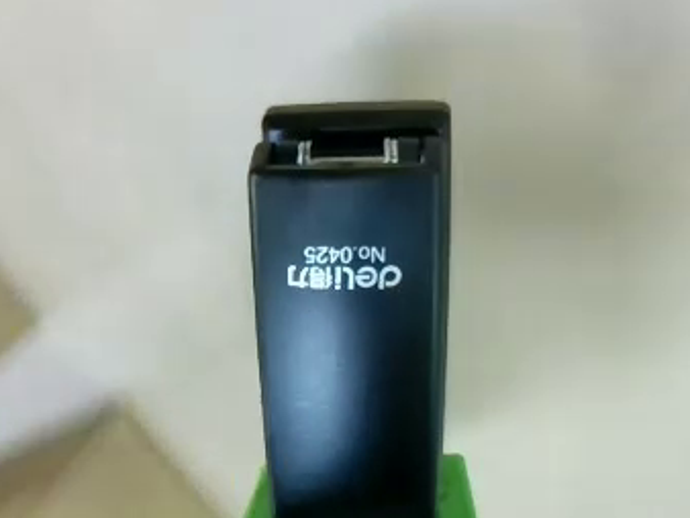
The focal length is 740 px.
dist the spot at pixel column 484, row 117 to the black stapler at column 350, row 412: 105 mm
nearer to lens (the black stapler at column 350, row 412 / the spot at pixel column 484, row 117): the black stapler at column 350, row 412
viewer distance to the spot at pixel column 484, row 272: 210 mm
the spot at pixel column 64, row 435 depth (from camera): 268 mm
spatial distance the spot at pixel column 278, row 141 to the spot at pixel column 62, row 447: 194 mm
line length the spot at pixel column 211, row 188 to the spot at pixel column 484, row 272: 83 mm
